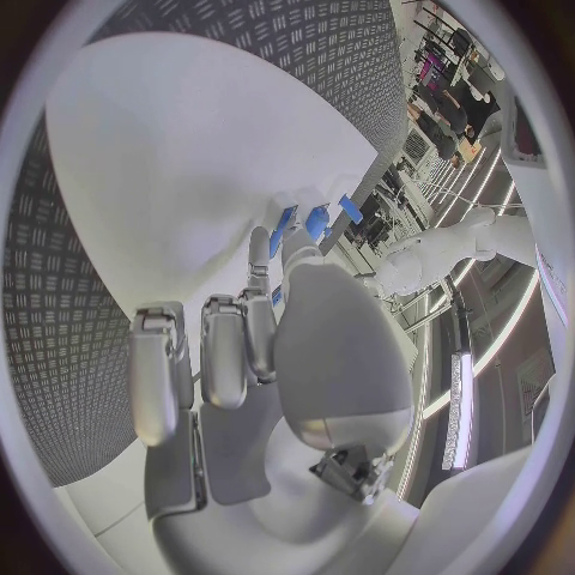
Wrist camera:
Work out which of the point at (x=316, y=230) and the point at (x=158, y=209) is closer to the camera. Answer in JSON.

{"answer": "point at (x=158, y=209)"}

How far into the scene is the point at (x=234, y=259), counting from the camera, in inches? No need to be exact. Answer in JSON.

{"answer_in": 5}

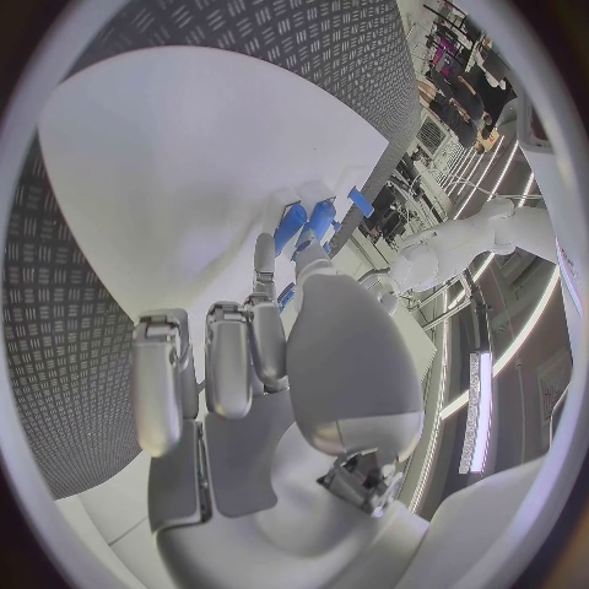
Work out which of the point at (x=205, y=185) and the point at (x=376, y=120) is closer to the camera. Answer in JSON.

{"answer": "point at (x=205, y=185)"}

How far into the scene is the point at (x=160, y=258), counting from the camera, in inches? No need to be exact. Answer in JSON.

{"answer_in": 3}

